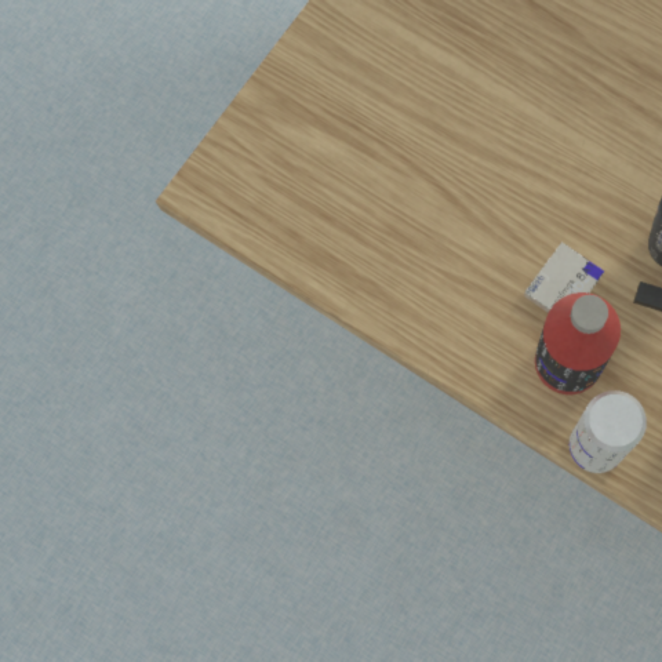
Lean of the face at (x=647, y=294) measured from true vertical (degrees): 89
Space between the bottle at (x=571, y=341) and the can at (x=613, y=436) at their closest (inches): 1.0
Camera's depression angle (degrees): 74
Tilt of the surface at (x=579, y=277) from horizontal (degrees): 0
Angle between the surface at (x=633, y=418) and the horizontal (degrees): 1
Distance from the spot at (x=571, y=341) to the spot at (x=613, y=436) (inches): 3.5
